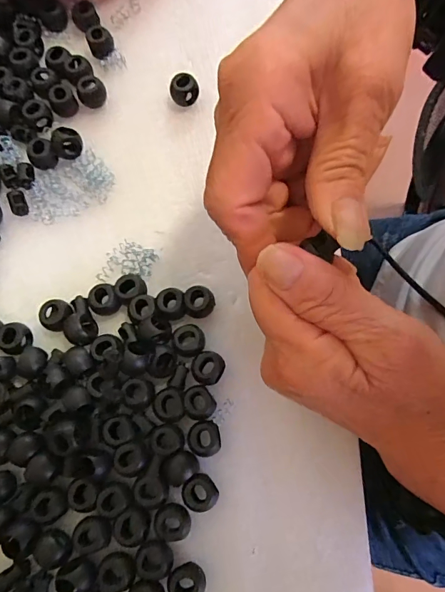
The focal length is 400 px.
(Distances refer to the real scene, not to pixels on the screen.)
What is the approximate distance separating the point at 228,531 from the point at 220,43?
0.301 meters

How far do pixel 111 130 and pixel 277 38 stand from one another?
0.158 meters

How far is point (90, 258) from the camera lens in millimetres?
240

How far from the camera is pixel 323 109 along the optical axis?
0.506 feet

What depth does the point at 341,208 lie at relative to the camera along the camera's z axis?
14.7cm

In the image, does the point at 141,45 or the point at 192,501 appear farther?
the point at 141,45

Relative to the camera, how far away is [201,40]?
0.971 feet

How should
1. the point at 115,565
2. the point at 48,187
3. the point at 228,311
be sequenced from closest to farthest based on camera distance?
the point at 115,565 < the point at 228,311 < the point at 48,187

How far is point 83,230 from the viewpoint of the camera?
24.9cm

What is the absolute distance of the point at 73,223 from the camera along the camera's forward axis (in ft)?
0.826

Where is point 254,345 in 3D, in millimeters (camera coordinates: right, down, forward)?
(19, 30, 224)

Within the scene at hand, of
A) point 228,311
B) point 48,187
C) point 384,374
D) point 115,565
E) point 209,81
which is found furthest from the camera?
point 209,81

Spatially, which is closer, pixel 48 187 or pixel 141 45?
pixel 48 187

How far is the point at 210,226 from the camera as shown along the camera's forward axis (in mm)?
247

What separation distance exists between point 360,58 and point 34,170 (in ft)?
0.654

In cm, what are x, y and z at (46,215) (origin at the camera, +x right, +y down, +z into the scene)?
(-10.4, -4.4, 25.4)

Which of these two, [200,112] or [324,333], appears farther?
[200,112]

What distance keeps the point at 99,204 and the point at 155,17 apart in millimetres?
145

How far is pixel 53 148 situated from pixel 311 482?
24.6 centimetres

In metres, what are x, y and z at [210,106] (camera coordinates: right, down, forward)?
(-0.007, -0.117, 0.278)

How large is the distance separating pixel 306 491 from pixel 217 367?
0.260 ft

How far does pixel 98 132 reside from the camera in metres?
0.274

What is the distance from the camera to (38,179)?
26.0cm
